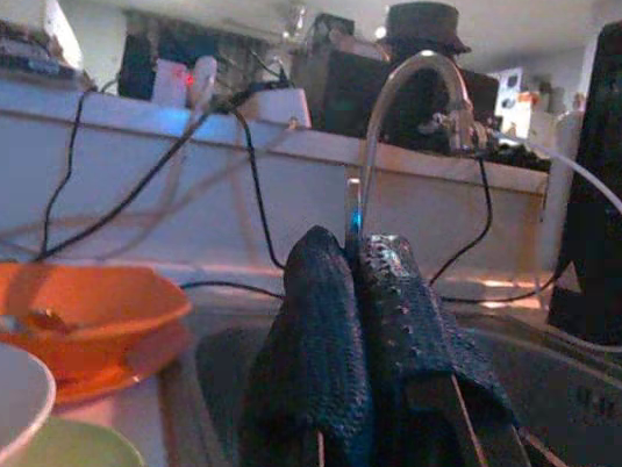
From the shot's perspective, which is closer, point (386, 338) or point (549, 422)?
point (386, 338)

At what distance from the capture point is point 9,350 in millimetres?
229

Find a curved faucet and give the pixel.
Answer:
[400,72]

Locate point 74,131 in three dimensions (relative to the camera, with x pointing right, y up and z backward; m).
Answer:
(-0.260, 0.112, -0.512)

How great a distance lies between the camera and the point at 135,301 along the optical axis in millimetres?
422

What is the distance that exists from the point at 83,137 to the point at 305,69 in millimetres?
402

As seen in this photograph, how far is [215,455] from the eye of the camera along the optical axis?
28.2cm

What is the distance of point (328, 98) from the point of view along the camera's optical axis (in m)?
0.712

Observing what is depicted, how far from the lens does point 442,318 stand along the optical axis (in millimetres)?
68

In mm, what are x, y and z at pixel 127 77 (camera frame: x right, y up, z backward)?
(-229, 195, -578)

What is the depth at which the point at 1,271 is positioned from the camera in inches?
15.67

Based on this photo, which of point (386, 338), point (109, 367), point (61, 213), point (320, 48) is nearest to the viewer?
point (386, 338)

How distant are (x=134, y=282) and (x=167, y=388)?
4.79 inches

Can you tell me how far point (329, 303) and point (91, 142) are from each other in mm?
531

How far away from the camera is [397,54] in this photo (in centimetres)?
77.5

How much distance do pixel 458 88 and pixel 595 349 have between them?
0.389 m

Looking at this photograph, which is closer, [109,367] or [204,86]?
[109,367]

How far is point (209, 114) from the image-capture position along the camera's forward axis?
0.553 metres
